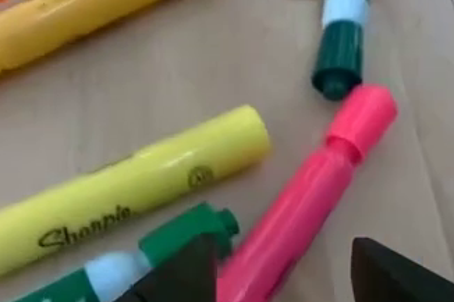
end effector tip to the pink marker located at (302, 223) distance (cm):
3.1
